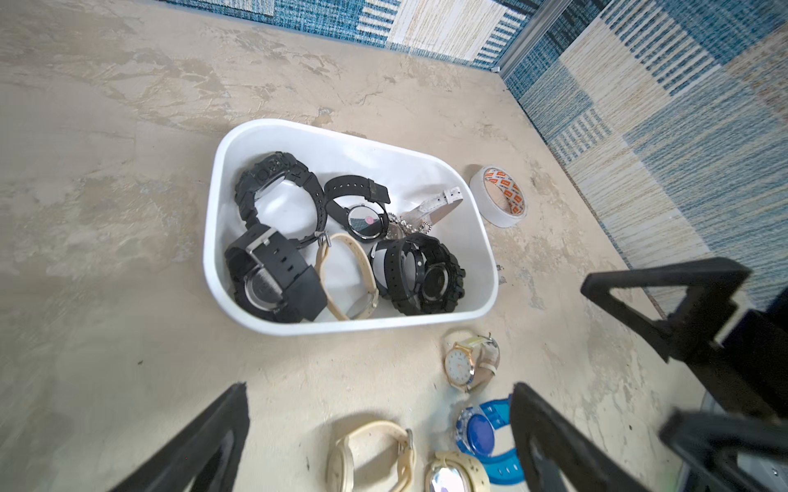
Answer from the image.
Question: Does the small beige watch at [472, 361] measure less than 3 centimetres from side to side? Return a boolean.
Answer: False

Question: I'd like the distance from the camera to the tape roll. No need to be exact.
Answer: Its depth is about 39 centimetres.

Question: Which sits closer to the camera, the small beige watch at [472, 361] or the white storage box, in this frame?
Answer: Looks like the small beige watch.

